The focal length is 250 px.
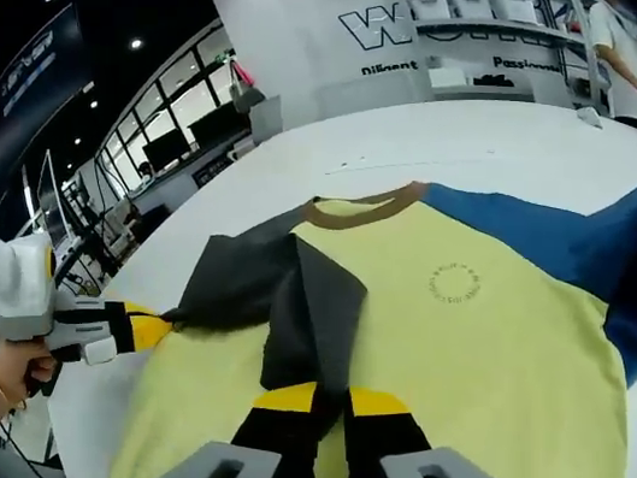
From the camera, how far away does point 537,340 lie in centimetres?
9.1

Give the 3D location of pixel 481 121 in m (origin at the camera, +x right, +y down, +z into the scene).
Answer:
(0.352, -0.276, 0.437)

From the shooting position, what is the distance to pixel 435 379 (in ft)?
0.34

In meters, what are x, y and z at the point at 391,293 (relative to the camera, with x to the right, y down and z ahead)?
(0.048, 0.035, 0.159)

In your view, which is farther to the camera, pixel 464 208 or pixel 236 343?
pixel 464 208

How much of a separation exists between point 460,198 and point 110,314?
0.35 meters

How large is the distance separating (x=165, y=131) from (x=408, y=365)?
505.8cm

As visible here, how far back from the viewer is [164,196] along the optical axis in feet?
6.86

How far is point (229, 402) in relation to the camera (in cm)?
12.8

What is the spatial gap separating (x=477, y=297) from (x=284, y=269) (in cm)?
14.5

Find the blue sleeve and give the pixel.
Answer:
[602,258]

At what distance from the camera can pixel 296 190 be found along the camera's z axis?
0.37m

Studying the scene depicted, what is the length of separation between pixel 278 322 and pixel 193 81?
438.4cm

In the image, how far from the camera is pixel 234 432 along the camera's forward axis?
0.11 meters

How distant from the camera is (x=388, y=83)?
0.90 metres

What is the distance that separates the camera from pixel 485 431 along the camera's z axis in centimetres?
7.1

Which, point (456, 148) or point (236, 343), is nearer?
point (236, 343)

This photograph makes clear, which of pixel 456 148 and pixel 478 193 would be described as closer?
pixel 478 193
